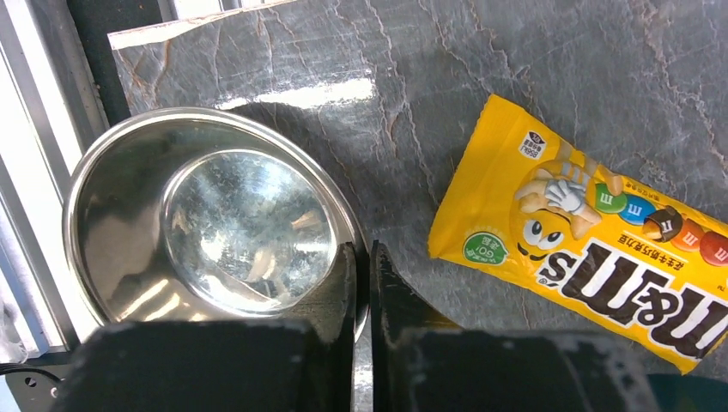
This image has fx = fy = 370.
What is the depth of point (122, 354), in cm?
3.1
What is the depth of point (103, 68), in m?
0.166
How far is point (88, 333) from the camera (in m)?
0.192
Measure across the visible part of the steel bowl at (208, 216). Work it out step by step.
Actual size ~ 10.6 cm
Opposite edges: (63, 220), (349, 205)
Size in the image = sqrt((349 - 63)**2 + (220 - 205)**2) = 286 px
